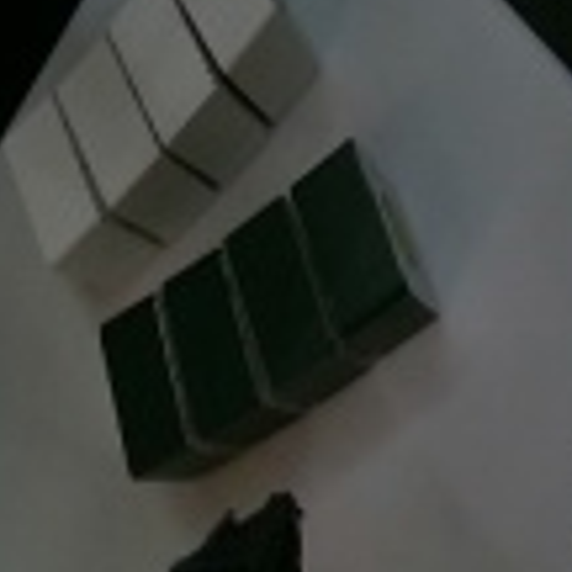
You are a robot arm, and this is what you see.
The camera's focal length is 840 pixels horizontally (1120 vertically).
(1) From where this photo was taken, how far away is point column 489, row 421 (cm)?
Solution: 23.5
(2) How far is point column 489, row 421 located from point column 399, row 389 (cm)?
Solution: 2.8
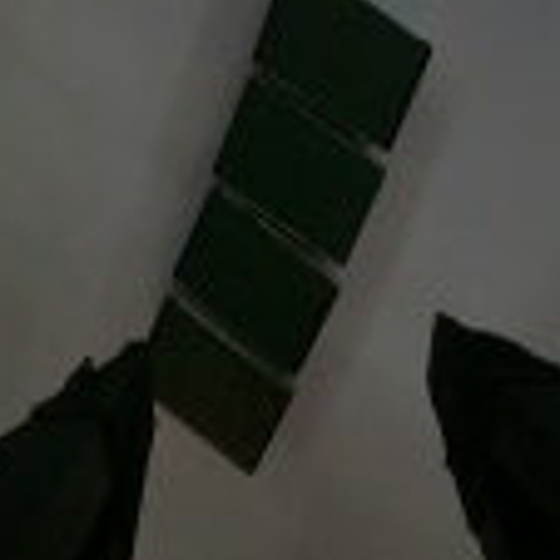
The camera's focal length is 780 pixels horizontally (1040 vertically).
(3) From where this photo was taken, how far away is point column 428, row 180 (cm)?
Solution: 22.4
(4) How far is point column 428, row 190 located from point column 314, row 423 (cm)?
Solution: 6.2
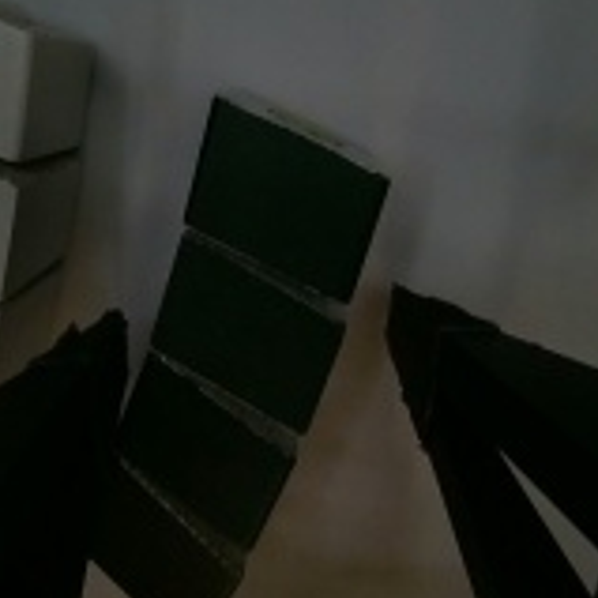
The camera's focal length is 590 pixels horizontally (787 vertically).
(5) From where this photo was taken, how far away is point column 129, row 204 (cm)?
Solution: 15.2
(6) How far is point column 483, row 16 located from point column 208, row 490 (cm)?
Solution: 10.3
